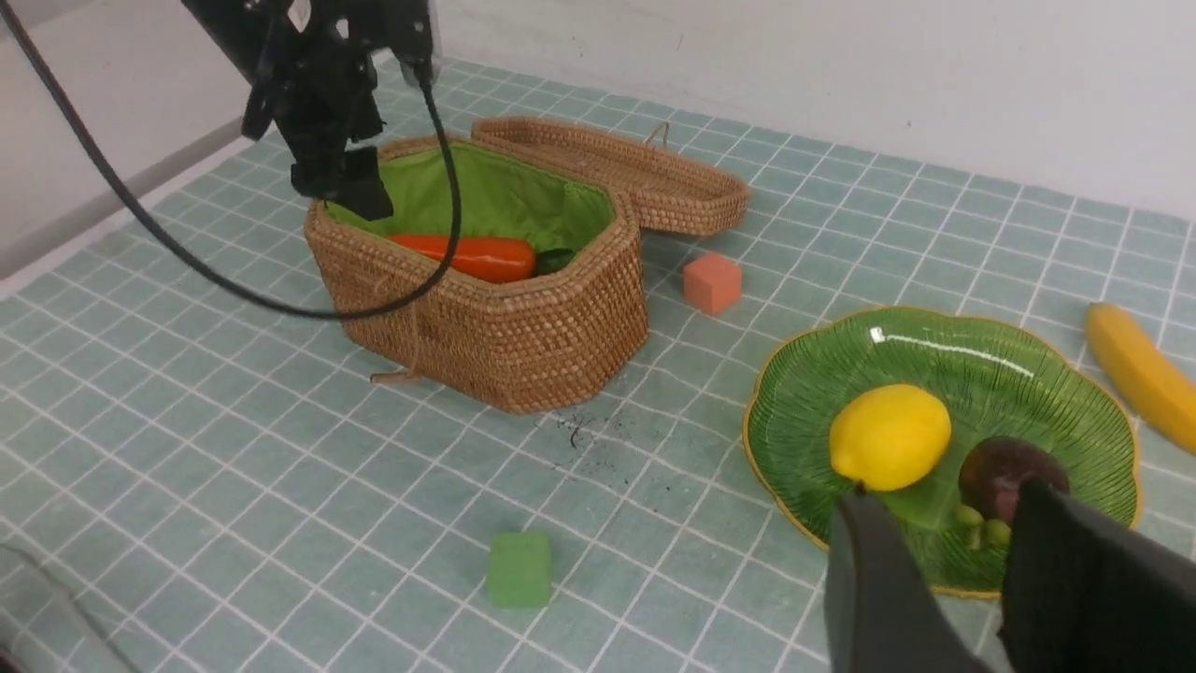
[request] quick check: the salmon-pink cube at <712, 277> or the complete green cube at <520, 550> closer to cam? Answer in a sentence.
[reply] Depth-wise, of the salmon-pink cube at <712, 277> and the complete green cube at <520, 550>, the nearer is the complete green cube.
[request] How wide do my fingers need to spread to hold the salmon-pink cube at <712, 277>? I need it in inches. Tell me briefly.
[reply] The salmon-pink cube at <712, 277> is roughly 2.0 in across.
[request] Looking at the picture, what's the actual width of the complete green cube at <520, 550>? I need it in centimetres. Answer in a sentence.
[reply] In reality, the complete green cube at <520, 550> is 3.9 cm wide.
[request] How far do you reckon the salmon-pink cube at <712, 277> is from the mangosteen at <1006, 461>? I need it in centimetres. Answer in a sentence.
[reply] Measured in 3D, the distance from the salmon-pink cube at <712, 277> to the mangosteen at <1006, 461> is 28.5 cm.
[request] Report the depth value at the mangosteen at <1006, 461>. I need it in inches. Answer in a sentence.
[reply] Seen from the camera, the mangosteen at <1006, 461> lies at a depth of 20.7 in.
